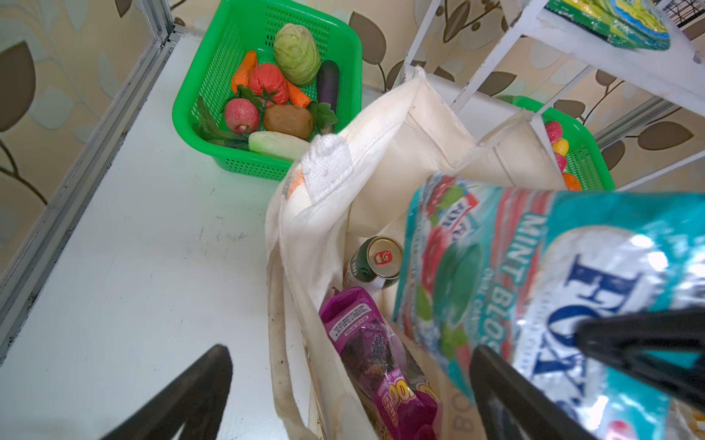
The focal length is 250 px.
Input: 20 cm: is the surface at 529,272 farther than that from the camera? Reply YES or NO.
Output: NO
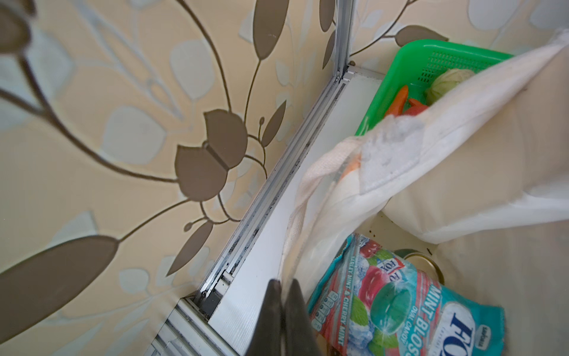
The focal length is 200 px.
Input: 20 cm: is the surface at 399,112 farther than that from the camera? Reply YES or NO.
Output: YES
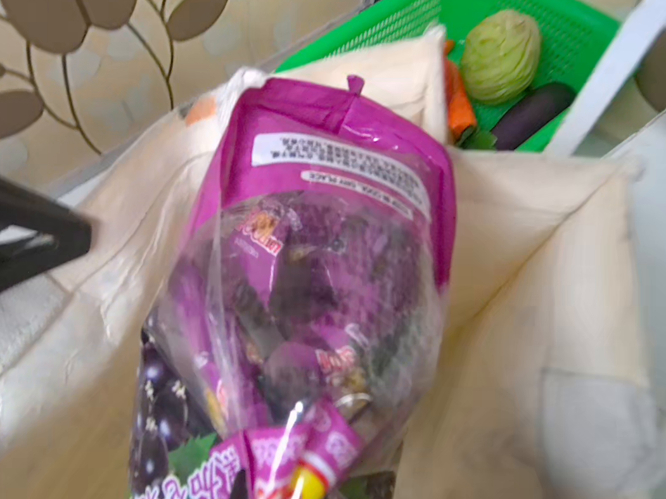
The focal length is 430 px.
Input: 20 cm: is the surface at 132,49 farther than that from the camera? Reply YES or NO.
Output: YES
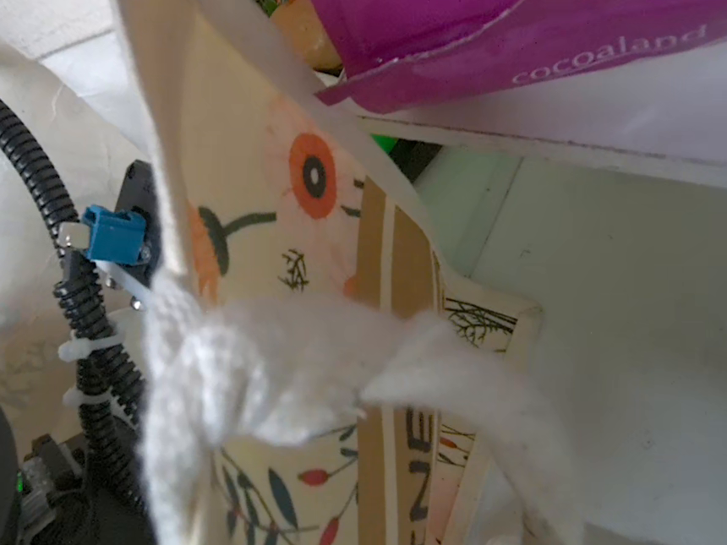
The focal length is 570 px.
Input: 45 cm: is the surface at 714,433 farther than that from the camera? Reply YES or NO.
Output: NO
